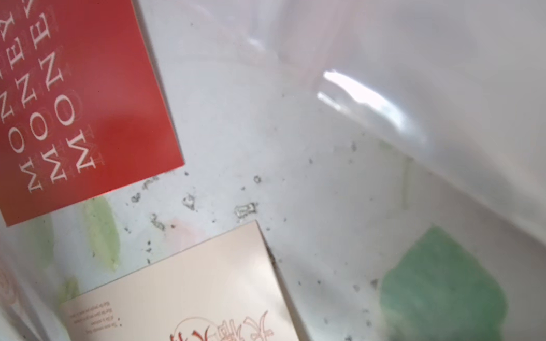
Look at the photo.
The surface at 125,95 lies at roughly 13.9 cm from the camera.
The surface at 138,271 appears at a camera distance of 15.7 cm.
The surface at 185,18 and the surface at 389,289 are 10.4 cm apart.
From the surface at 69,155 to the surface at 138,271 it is 6.1 cm.
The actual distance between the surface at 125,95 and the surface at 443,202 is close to 11.9 cm.
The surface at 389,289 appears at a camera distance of 10.3 cm.
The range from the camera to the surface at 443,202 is 9.1 cm.
